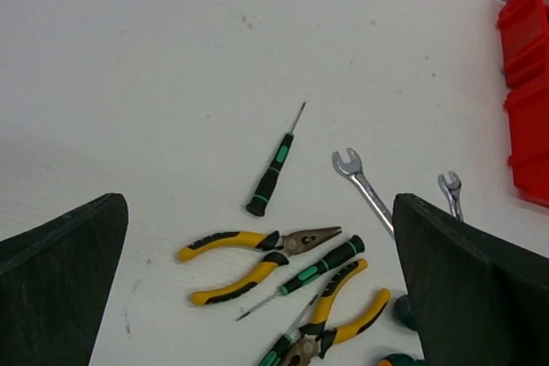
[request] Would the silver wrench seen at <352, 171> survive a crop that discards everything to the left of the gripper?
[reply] Yes.
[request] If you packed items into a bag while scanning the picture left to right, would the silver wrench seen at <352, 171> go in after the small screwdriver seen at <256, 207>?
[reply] Yes.
